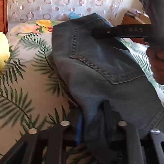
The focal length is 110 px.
How far are pixel column 9, row 129 and the leafy bedspread seen at column 23, row 92 from each other? Answer in a sentence.
Taking depth into account, pixel column 9, row 129 and the leafy bedspread seen at column 23, row 92 are 7.3 centimetres apart.
Tell me the distance from the viewpoint to the leafy bedspread seen at column 23, row 92. Answer in a sentence.
The distance between the lens and the leafy bedspread seen at column 23, row 92 is 17.2 centimetres.
Looking at this photo, what's the depth of pixel column 147, row 36? Answer in a sentence.
Pixel column 147, row 36 is at a depth of 13.1 centimetres.
Quick one: pixel column 50, row 145 or pixel column 10, row 132, which is farther out from the camera? Answer in a sentence.
When pixel column 10, row 132 and pixel column 50, row 145 are compared by camera distance, the farther is pixel column 10, row 132.
how far pixel column 147, row 36 from pixel column 56, row 103
Answer in a sentence.
In the real scene, pixel column 147, row 36 and pixel column 56, row 103 are separated by 18.0 centimetres, point to point.
